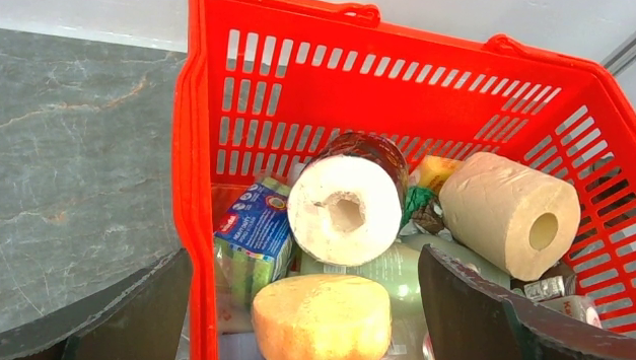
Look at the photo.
Input: the surface at (392,182) further from lens than the surface at (12,183)
Output: no
Input: So how far away from us is the surface at (435,185) in this picture, in centimeters?
Output: around 54.7 centimetres
Input: The surface at (293,151) vs the surface at (64,327), which is nearer the lens?
Output: the surface at (64,327)
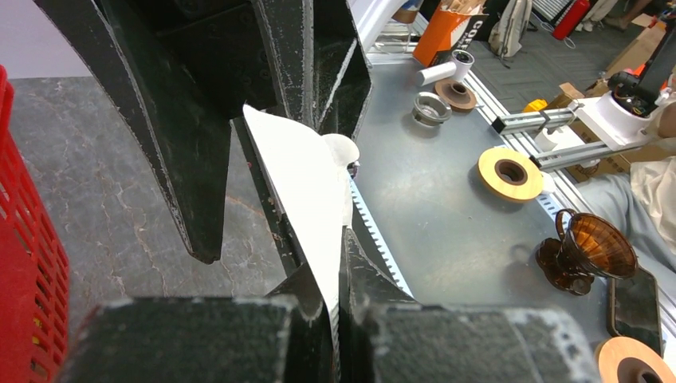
Input: the surface at (371,144) further from lens than the surface at (547,341)
Output: yes
Input: So how far away from us is the surface at (427,227) in this picture, in centimeters?
Output: around 53.5 centimetres
Input: The surface at (511,31) vs the surface at (217,227), which is nearer the lens?
Output: the surface at (217,227)
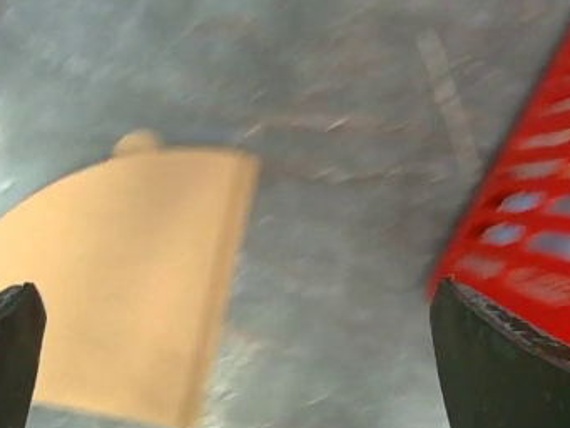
Input: So how far away from us is the surface at (427,375) in this picture, in centimeters?
Output: around 32.5 centimetres
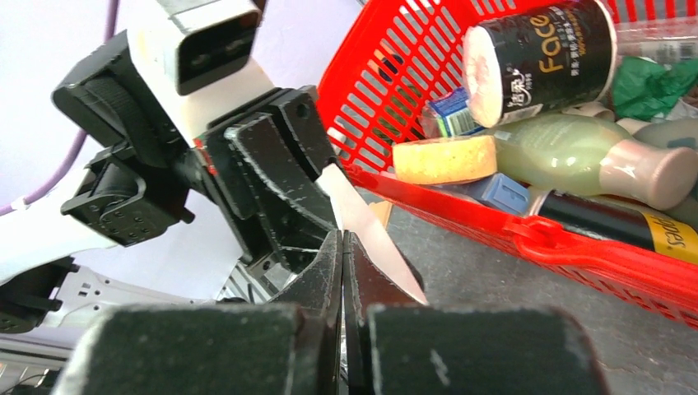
Input: So how far away from us is the surface at (524,267) in this picture, in centimeters?
Output: around 39.6 centimetres
